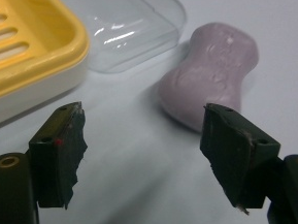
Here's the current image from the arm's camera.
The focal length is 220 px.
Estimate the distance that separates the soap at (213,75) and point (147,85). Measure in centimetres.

My estimate is 4.7 cm.

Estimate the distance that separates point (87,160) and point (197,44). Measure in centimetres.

My estimate is 10.5 cm.

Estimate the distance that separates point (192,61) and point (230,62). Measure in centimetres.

My estimate is 2.5 cm.

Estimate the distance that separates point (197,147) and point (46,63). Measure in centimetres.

My estimate is 10.1 cm.

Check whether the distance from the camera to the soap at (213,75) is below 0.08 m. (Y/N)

N

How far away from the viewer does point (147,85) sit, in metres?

It's roughly 0.165 m from the lens.

